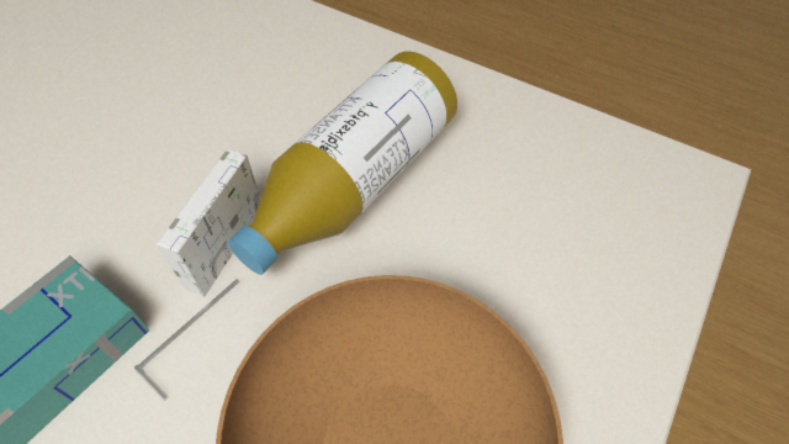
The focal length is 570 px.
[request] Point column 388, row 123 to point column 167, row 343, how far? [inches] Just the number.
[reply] 7.9
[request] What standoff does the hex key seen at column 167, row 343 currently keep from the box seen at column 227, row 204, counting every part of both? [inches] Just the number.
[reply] 0.2
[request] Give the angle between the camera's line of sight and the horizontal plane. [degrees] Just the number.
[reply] 56
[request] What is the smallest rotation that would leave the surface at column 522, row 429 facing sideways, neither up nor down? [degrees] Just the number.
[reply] 38
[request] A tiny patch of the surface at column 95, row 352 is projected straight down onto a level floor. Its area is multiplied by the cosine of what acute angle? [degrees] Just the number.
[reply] 90
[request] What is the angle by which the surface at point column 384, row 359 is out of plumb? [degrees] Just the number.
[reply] 57
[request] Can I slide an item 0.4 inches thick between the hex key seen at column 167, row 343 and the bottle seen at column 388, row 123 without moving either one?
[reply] yes
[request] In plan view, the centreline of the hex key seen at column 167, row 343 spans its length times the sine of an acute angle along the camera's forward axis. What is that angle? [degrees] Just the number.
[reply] 50
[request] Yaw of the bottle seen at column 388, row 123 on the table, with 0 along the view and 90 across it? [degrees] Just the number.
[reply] 37
